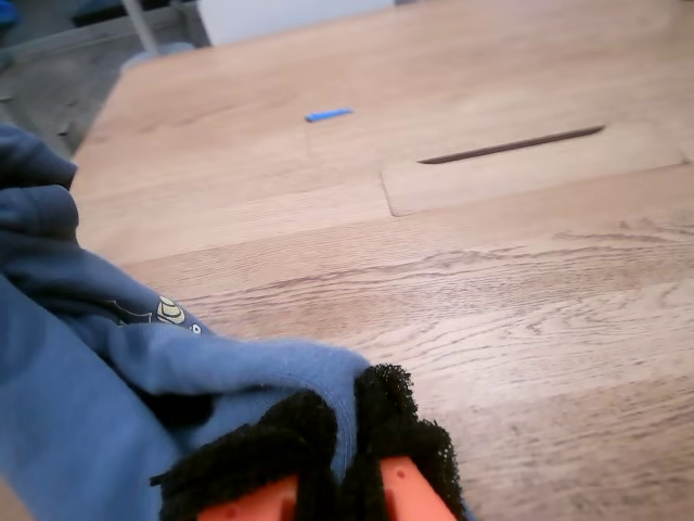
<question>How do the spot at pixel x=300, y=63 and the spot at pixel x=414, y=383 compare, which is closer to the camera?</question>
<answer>The spot at pixel x=414, y=383</answer>
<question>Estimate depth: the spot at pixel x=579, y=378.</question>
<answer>About 263 mm</answer>
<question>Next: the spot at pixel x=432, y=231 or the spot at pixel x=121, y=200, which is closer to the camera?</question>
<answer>The spot at pixel x=432, y=231</answer>
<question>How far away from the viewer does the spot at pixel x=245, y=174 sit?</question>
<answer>About 493 mm</answer>
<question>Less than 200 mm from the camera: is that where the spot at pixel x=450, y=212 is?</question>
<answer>No</answer>
